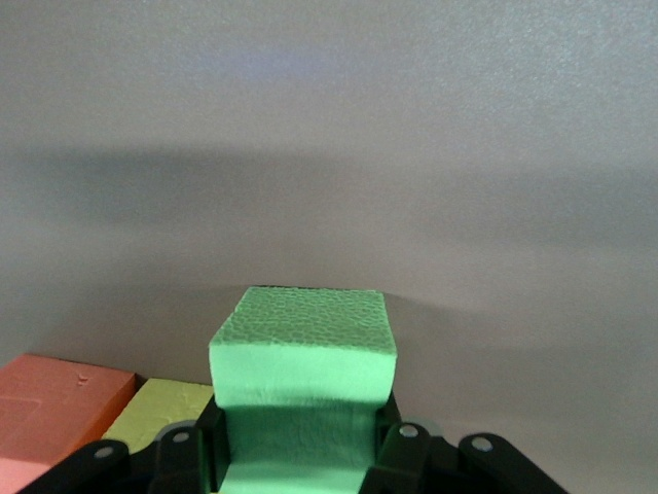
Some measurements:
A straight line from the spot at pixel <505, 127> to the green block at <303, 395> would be 123 mm long.
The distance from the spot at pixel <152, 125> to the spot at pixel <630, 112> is 187 mm.
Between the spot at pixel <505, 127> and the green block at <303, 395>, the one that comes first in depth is the green block at <303, 395>.
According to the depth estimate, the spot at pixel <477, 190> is 162 mm from the camera.
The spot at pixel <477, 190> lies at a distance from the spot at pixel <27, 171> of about 196 mm.
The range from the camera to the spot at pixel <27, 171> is 176 mm.
